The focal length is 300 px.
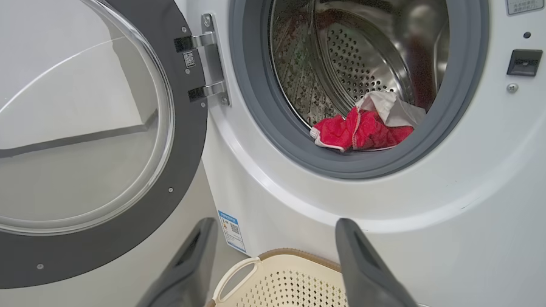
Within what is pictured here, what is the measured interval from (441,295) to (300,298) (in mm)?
275

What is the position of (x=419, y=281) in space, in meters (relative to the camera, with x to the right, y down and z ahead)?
(0.213, 0.184, 0.410)

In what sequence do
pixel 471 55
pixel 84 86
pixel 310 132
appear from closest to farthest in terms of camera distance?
pixel 471 55 → pixel 84 86 → pixel 310 132

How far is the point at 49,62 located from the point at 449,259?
1.838 feet

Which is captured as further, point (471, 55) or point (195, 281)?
point (471, 55)

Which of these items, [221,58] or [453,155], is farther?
[221,58]

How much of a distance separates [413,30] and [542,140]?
1.511 ft

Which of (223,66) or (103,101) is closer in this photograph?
(103,101)

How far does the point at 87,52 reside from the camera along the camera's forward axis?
0.402 meters

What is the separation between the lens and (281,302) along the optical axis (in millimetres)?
586

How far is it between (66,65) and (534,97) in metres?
0.515

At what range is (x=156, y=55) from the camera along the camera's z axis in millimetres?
453

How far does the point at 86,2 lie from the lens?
386 millimetres

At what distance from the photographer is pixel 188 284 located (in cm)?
7.6

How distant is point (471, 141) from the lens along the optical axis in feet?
1.074

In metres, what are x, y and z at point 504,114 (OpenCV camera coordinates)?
(0.225, -0.038, 0.298)

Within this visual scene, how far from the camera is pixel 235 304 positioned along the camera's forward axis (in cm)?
50.4

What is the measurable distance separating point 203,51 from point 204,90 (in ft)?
0.197

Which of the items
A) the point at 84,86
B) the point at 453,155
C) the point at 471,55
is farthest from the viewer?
the point at 84,86

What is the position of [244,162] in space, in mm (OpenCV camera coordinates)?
(-55, 18, 571)

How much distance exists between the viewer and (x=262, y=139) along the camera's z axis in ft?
1.760

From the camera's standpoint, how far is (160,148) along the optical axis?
1.595 feet

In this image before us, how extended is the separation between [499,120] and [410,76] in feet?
1.374
